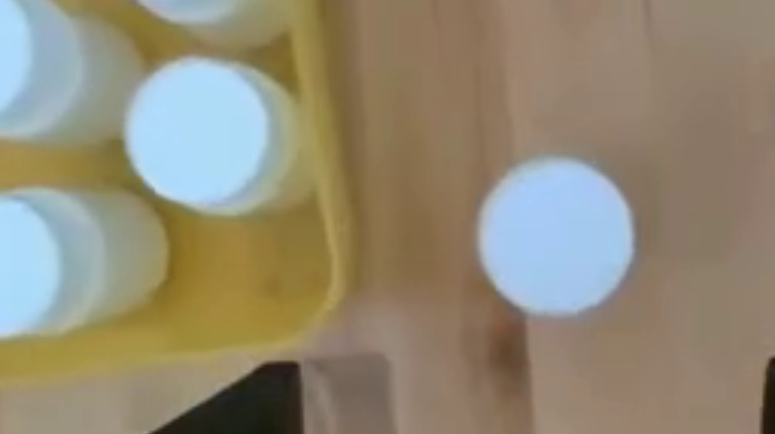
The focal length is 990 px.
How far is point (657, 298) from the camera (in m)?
0.299
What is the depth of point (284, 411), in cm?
9.3
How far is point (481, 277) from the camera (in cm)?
30.3
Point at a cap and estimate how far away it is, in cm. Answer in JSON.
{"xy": [557, 226], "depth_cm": 23.1}
